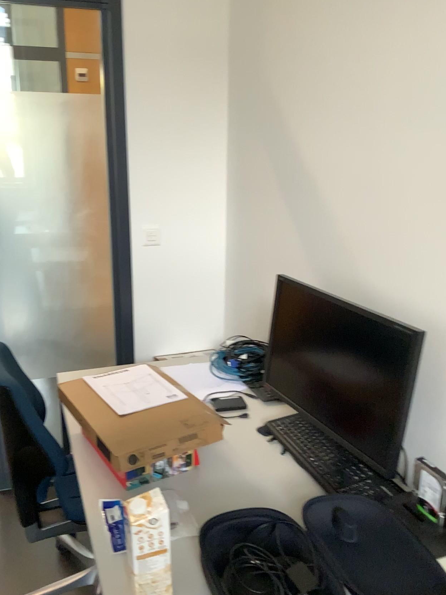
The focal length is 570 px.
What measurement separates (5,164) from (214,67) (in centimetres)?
95

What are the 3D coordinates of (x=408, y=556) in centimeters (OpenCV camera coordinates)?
(38, 53, 117)

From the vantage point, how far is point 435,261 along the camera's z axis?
1.32m

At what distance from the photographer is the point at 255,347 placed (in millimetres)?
2269

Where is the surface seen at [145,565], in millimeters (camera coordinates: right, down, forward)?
(-146, 501, 1061)

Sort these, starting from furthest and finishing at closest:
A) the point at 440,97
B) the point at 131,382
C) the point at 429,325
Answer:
the point at 131,382 → the point at 429,325 → the point at 440,97

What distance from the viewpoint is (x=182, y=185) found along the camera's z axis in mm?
2488

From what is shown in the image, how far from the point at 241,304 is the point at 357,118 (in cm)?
110

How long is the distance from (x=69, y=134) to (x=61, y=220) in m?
0.36

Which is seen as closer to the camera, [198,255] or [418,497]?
[418,497]

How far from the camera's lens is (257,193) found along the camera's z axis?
2.24 m

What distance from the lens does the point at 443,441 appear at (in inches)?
53.3

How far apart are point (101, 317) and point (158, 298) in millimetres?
286

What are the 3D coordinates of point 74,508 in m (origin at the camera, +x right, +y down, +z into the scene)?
(-0.45, 0.65, 1.73)

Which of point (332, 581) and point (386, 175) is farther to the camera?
point (386, 175)

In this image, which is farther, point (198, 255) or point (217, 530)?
point (198, 255)

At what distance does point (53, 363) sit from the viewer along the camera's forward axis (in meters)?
2.61

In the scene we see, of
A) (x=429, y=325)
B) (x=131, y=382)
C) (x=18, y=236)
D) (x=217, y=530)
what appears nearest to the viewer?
(x=217, y=530)

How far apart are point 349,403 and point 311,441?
0.23 meters

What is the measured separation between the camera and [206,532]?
115 centimetres

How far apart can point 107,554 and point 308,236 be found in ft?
3.73

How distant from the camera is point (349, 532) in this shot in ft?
3.99

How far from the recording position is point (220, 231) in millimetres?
2604
